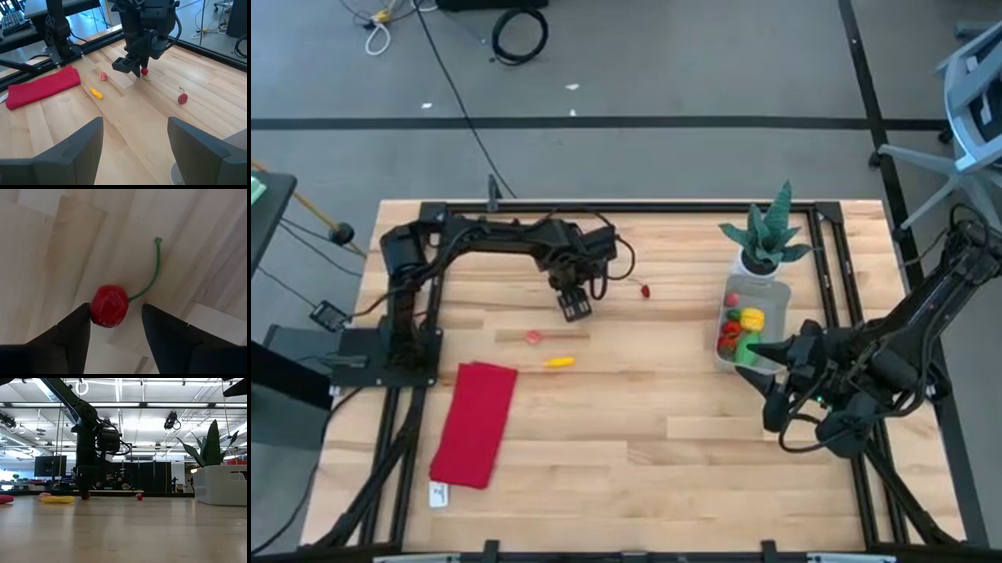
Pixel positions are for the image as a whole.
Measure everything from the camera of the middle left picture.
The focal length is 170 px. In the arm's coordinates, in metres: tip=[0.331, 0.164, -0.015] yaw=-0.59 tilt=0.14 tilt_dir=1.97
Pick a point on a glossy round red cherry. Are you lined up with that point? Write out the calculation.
Glossy round red cherry: at (109, 304)
Where the gripper would land: (117, 312)
Gap right in the image ≈ -0.003 m
Gap up in the image ≈ 0.014 m
Image right, in the arm's axes = (cos(yaw), sin(yaw)) = (cos(-0.59), sin(-0.59)) = (0.831, -0.556)
Image up, in the arm's axes = (-sin(yaw), cos(yaw)) = (0.556, 0.831)
Move = gap right · image right + gap up · image up = -0.003 · (0.831, -0.556) + 0.014 · (0.556, 0.831) = (0.005, 0.013) m
Goal = tip + move = (0.331, 0.164) + (0.005, 0.013) = (0.336, 0.177) m
Length of the move = √(0.005² + 0.013²) = 0.014 m
Lined up (within 0.02 m)? 0.014 < 0.02, so yes
